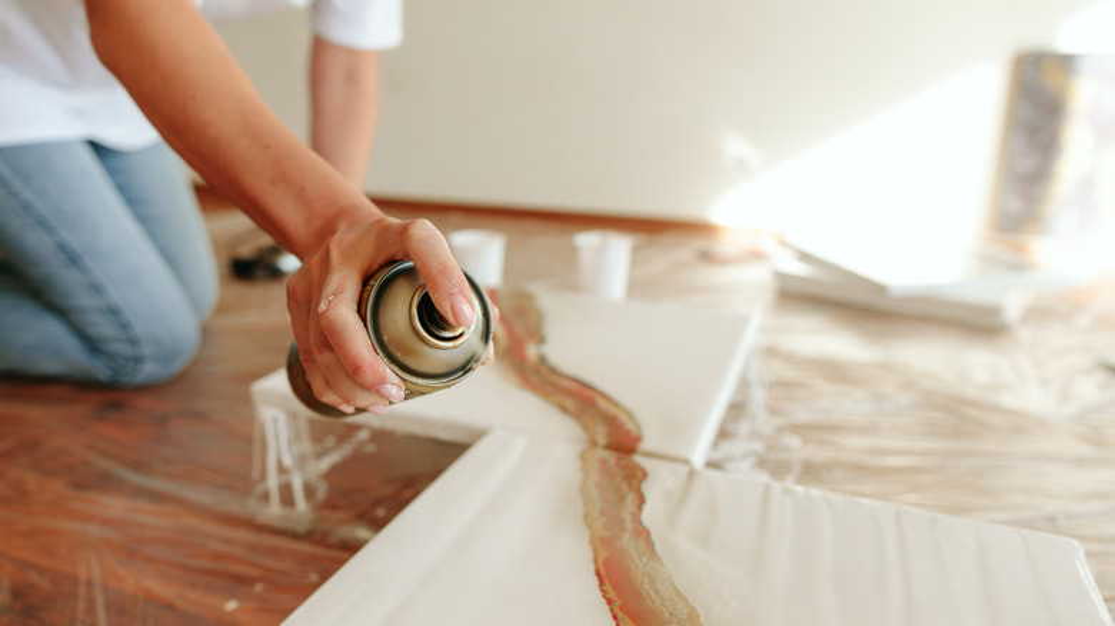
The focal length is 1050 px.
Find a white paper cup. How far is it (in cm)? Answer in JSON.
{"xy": [603, 262], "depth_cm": 114.1}
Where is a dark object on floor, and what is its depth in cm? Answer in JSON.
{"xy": [263, 262], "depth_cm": 142.9}
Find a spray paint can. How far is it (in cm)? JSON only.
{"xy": [409, 336], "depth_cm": 58.0}
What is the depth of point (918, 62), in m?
1.633
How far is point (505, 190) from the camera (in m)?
1.963
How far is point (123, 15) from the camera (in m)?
0.668
